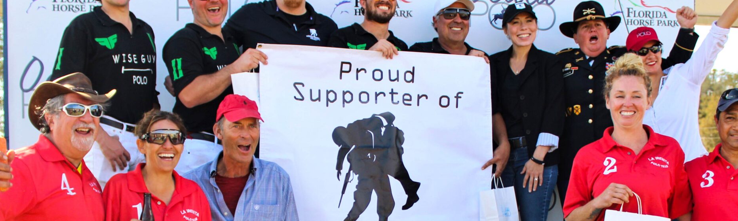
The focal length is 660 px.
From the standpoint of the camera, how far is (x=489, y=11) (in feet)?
17.4

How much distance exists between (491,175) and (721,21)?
173 cm

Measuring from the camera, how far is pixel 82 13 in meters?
4.75

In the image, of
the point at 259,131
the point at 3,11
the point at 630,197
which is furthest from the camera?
the point at 3,11

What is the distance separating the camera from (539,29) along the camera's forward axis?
211 inches

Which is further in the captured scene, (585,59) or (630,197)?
(585,59)

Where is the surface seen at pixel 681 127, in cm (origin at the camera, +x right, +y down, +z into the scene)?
(204, 11, 420)

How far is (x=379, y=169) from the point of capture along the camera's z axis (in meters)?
4.23

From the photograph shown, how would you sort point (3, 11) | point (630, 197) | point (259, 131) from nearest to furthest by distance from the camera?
point (630, 197), point (259, 131), point (3, 11)

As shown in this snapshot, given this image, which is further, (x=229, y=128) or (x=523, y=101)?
(x=523, y=101)

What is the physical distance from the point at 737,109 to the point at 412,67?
195cm

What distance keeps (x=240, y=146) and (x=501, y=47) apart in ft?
8.85

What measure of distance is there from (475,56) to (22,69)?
321cm

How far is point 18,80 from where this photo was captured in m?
4.81

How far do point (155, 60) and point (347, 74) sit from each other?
1188 mm

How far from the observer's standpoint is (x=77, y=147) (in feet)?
9.57

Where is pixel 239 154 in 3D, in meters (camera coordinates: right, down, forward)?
(-0.66, 0.23, 3.41)

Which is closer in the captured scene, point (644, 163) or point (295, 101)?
point (644, 163)

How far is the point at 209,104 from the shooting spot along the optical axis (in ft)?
13.5

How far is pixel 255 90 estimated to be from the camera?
400 cm

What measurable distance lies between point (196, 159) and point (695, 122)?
10.6 ft

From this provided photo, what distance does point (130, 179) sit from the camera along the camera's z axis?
120 inches

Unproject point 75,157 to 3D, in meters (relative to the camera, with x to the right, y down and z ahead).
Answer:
(-1.28, 0.20, 2.95)
